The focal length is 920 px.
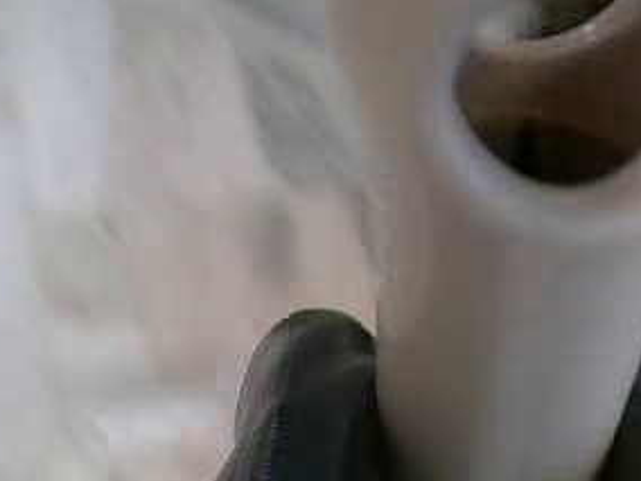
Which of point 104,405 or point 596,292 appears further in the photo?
point 104,405

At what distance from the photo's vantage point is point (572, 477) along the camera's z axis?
7.3 centimetres

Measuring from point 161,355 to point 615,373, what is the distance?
2.907 ft

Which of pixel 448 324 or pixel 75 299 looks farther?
pixel 75 299

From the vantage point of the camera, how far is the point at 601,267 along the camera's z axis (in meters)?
0.06

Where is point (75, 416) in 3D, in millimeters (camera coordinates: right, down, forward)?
(-221, 162, 853)

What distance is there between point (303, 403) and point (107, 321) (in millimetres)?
867

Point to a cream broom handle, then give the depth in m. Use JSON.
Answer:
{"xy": [511, 296], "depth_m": 0.061}

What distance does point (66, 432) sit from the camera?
842 millimetres

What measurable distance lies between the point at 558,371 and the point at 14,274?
0.88 m

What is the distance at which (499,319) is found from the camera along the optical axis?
0.06m

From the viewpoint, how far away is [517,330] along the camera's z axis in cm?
6.3

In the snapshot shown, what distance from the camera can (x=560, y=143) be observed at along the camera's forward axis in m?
0.06

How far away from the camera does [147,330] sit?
0.94 meters

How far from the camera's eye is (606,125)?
0.06m

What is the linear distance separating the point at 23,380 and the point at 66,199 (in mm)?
202

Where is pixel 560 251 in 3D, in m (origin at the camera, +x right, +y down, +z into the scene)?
(0.016, 0.001, 0.059)
